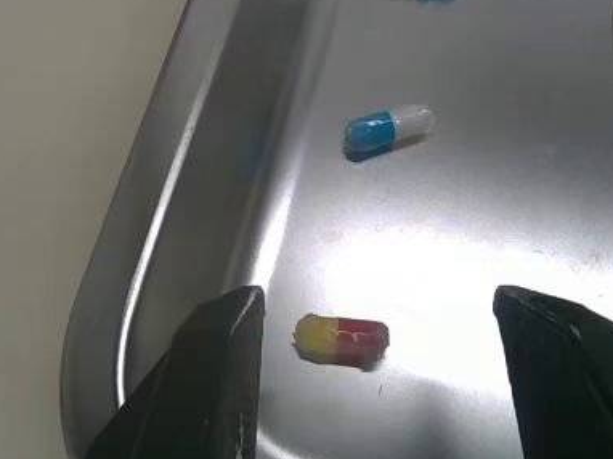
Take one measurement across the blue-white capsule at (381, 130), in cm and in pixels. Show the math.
Actual span ~ 2.3 cm
Edges: (343, 141), (433, 116)
Apparent span = sqrt((433 - 343)**2 + (141 - 116)**2) = 93 px
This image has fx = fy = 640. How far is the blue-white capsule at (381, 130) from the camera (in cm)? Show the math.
Distance from the camera = focal length * actual span / apparent span = 640 * 2.3 / 93 = 15.8 cm
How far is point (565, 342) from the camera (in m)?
0.076
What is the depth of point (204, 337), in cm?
7.6
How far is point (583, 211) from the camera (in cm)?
15.1
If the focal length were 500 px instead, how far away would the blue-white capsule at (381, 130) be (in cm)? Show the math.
Distance from the camera = focal length * actual span / apparent span = 500 * 2.3 / 93 = 12.4 cm
